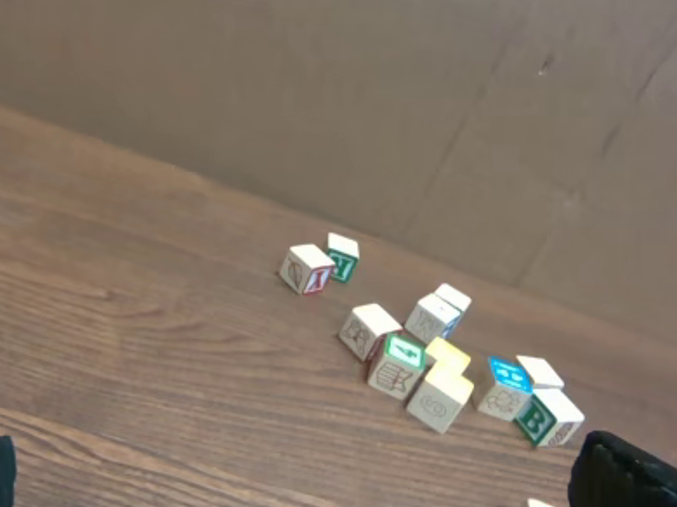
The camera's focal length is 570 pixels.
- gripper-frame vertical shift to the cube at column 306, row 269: Down 13.8 cm.
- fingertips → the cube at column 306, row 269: 37.6 cm.
